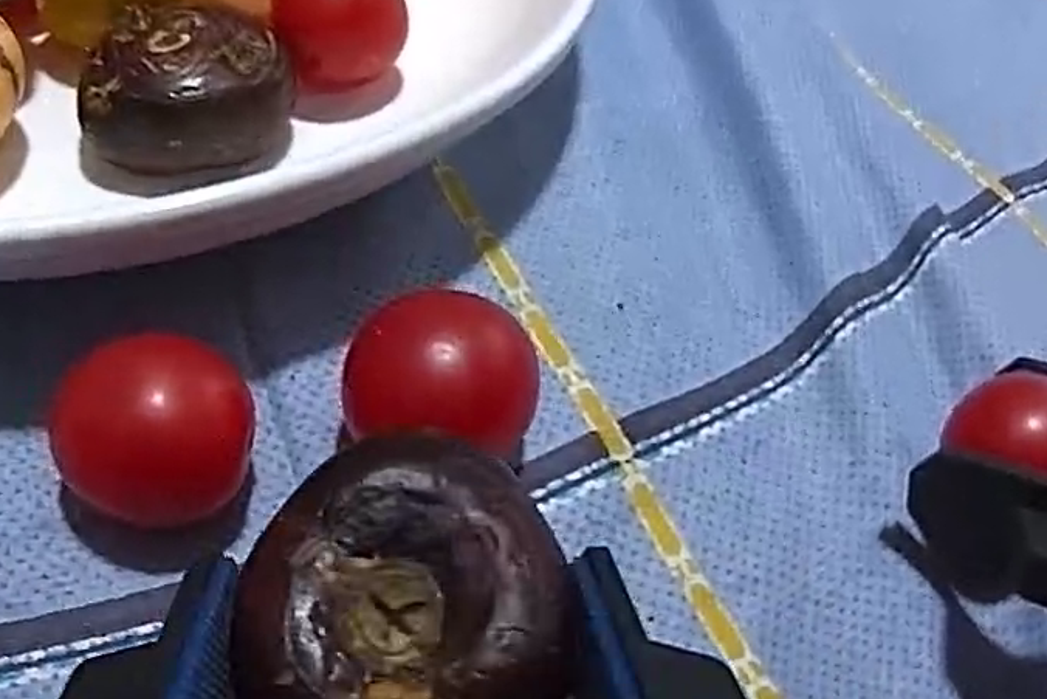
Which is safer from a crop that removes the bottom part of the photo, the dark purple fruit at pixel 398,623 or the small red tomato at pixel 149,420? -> The small red tomato.
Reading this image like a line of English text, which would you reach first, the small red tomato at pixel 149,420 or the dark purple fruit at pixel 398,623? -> The small red tomato.
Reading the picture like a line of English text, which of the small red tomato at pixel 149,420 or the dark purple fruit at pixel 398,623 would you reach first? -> The small red tomato.
